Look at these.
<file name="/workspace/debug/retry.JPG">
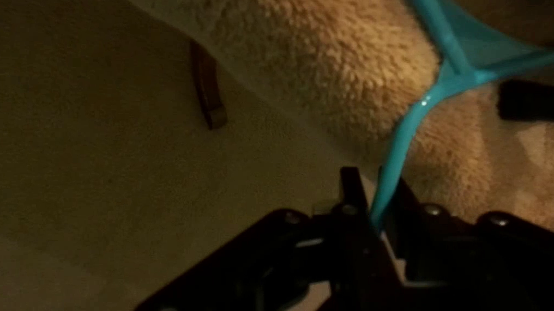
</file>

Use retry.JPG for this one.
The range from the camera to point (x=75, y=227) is 80.2 cm.
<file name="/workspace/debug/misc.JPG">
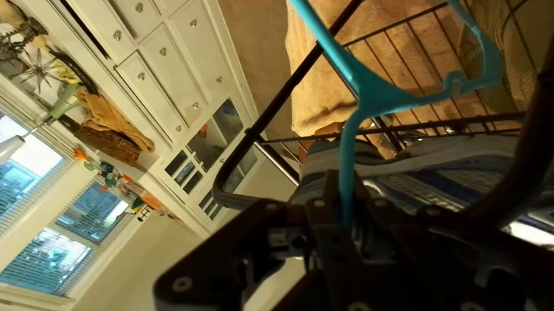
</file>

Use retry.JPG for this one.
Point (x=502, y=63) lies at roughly 14.7 cm from the camera.
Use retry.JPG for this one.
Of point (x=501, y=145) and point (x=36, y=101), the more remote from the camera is point (x=36, y=101).
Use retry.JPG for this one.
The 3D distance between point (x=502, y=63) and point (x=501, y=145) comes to 3.7 cm.
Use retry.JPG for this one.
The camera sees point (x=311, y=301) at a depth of 116.4 cm.
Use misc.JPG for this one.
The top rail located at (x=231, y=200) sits 28.7 cm from the camera.
